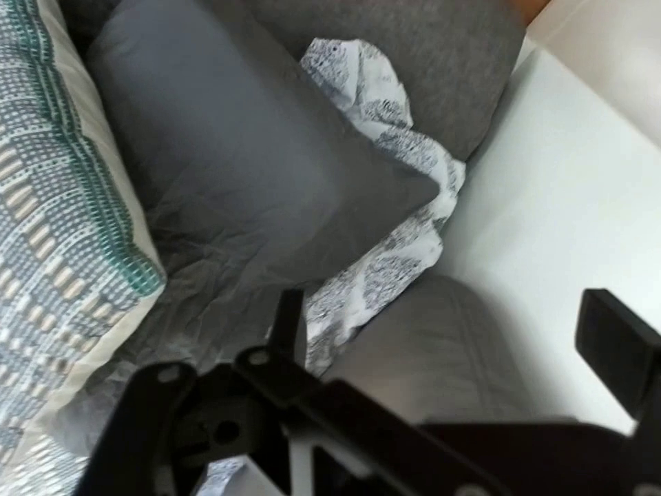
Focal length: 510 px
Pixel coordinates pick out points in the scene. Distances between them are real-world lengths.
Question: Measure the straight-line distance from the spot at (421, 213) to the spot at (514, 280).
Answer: around 15.2 centimeters

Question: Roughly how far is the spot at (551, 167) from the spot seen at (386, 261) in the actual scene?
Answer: around 24.6 centimeters

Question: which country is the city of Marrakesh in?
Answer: Marrakesh is in Morocco.

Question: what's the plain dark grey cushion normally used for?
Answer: resting or leaning on

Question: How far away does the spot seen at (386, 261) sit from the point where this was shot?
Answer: around 63.9 centimeters

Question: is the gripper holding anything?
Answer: No, there's nothing held between the fingers.

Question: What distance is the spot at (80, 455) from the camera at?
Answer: around 66.9 centimeters

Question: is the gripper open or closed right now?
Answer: It's open, with a wide gap between the two black fingers.

